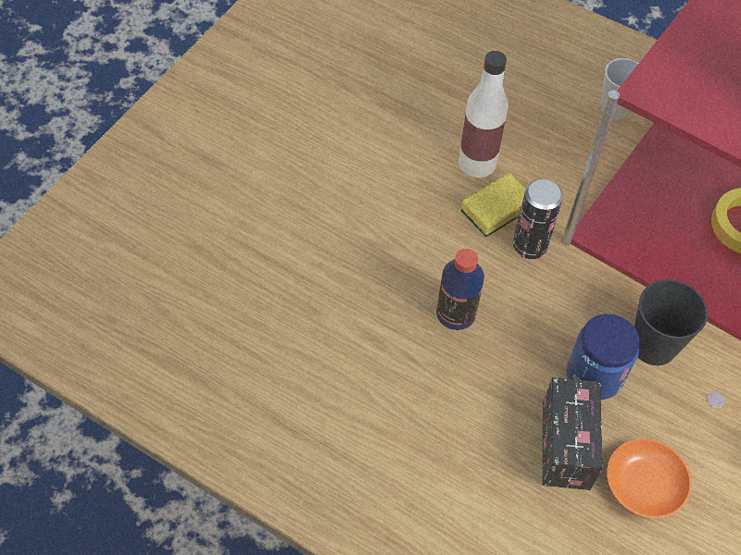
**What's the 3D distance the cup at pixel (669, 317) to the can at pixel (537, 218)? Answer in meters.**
I get 0.23 meters.

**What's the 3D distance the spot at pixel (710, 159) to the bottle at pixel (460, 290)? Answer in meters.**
I get 0.53 meters.

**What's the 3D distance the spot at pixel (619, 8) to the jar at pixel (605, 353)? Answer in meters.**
I get 2.07 meters.

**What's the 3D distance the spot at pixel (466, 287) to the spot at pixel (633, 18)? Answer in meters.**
I get 2.02 meters.

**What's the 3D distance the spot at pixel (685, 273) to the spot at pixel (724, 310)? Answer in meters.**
I get 0.08 meters.

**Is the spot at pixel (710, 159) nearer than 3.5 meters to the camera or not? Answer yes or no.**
Yes.

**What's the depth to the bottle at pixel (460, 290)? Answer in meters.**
1.43 meters from the camera.

